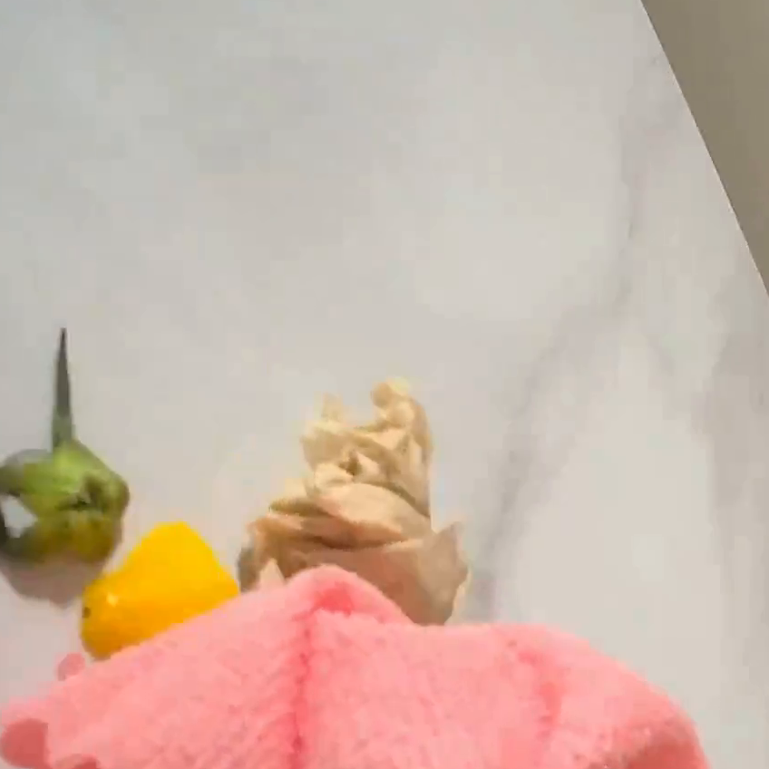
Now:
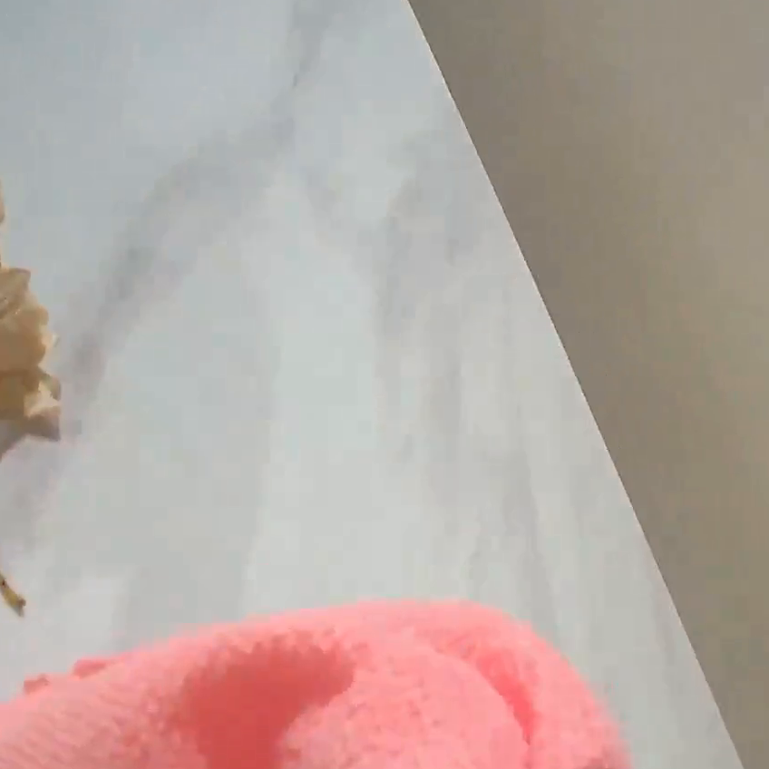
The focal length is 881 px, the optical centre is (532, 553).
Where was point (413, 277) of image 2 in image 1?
[736, 444]
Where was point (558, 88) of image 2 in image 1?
out of view
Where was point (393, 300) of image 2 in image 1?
[723, 475]
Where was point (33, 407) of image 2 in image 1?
hidden
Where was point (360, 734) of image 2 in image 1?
moved
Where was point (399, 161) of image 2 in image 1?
[715, 315]
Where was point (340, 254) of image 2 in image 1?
[678, 428]
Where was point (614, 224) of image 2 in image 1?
out of view
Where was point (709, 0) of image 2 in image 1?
out of view
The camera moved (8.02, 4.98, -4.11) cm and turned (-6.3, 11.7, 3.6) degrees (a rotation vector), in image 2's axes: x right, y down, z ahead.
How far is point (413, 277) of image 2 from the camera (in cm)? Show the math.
Match in image 1: (736, 444)
Lens distortion: small
Without the rotation = (736, 444) rotated by (6.3, -11.7, -3.6) degrees = (545, 341)
Parallax in x = 545 - 413 = 132 px
Pixels from centre = 545 - 532 = 13 px
Depth = (focal length * move right - pixels from centre * move ahead) / parallax = (881 * 8.02 - 13 * (-4.11)) / 132 = (7065.62 - (-53.43)) / 132 = 7119.05 / 132 = 53.9 cm
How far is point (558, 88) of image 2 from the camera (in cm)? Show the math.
Match in image 1: out of view, so can't triangulate
Depth by eye ~ 83.7 cm
